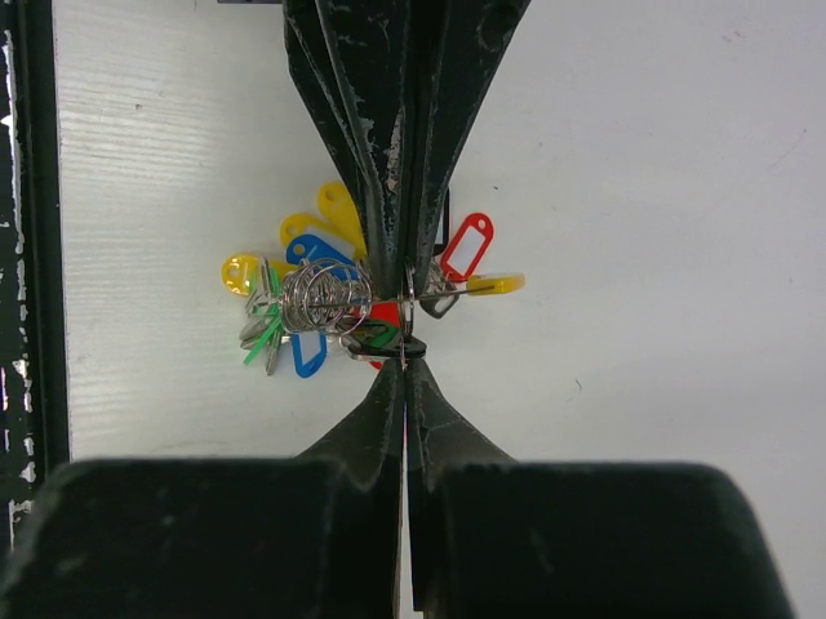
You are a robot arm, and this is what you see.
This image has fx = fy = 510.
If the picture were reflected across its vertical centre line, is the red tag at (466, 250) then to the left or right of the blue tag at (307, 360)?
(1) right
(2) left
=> (2)
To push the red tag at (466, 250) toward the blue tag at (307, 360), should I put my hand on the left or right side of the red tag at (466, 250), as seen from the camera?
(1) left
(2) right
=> (2)
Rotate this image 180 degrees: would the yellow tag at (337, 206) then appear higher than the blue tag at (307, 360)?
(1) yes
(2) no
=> (2)
